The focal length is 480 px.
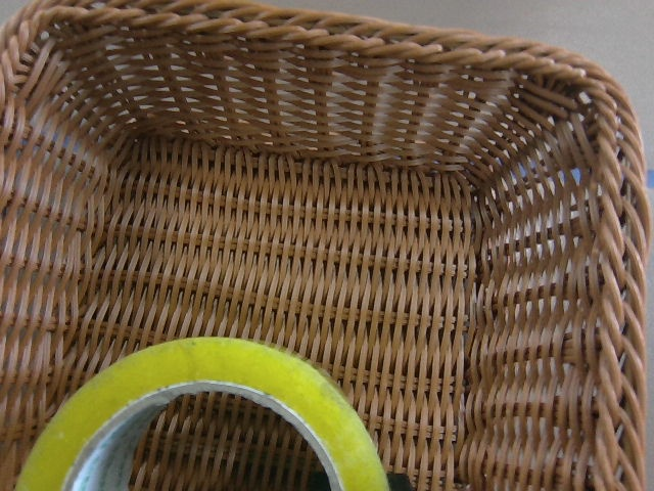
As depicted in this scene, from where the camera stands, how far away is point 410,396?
0.203 metres

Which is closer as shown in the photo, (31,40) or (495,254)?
(31,40)

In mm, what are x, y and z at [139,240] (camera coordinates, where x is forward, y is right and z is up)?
(221, -87, 3)

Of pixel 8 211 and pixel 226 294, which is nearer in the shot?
pixel 8 211

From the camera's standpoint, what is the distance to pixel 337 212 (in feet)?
0.744

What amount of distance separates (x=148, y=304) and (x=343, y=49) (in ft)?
0.447

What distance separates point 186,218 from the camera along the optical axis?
0.223 m

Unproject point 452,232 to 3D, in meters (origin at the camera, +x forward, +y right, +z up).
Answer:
(0.227, 0.059, 0.007)

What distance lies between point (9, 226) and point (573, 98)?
21.8 centimetres

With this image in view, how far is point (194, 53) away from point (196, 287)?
0.100 m

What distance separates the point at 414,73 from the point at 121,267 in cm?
15.2

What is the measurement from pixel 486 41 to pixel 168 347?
0.156 m

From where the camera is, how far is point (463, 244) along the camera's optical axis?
0.736 ft

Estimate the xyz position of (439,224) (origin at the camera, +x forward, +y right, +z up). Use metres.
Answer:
(0.226, 0.054, 0.011)

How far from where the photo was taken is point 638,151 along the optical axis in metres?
0.168

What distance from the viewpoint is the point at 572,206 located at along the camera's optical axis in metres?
0.179

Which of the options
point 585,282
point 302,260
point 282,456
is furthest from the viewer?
point 302,260

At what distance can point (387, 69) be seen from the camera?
0.189 m

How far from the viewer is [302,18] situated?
0.182 m

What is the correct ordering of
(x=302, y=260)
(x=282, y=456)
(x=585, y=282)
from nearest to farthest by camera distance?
1. (x=585, y=282)
2. (x=282, y=456)
3. (x=302, y=260)

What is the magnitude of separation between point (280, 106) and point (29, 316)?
134 millimetres

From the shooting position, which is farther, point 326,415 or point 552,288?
point 552,288

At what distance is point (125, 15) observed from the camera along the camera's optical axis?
0.182 metres
